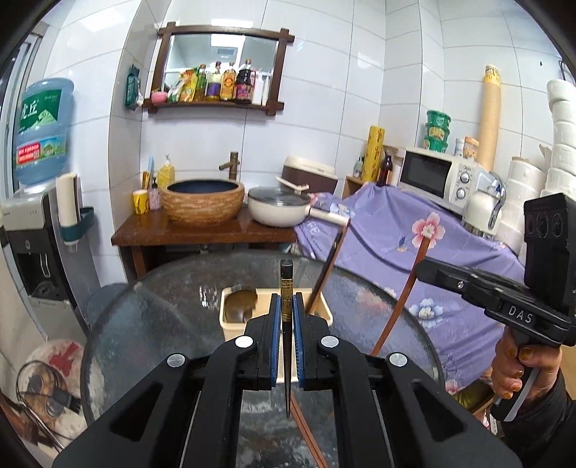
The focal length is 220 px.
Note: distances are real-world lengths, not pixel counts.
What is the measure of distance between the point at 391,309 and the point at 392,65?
60.36 inches

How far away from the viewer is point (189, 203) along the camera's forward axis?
77.0cm

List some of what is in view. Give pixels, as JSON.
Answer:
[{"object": "round glass table", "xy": [151, 324]}]

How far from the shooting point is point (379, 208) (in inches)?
41.55

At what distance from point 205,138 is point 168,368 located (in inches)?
48.12

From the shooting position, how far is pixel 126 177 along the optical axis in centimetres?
80.1

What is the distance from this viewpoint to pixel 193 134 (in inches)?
39.73

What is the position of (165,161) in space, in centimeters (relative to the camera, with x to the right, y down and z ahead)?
(-67.0, -44.4, 101.6)

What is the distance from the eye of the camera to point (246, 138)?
43.77 inches

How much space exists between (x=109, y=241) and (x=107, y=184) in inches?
9.89

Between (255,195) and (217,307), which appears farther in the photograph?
(255,195)

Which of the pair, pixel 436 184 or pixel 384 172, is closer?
pixel 436 184

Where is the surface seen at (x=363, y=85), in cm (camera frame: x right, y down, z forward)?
(50.3, -104.2, 113.4)

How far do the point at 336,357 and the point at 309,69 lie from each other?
1.427 m

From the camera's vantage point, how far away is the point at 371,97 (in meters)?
1.187

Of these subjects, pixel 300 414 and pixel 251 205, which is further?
pixel 251 205

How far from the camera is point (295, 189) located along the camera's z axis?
969 millimetres

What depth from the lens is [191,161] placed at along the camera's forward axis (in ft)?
3.514
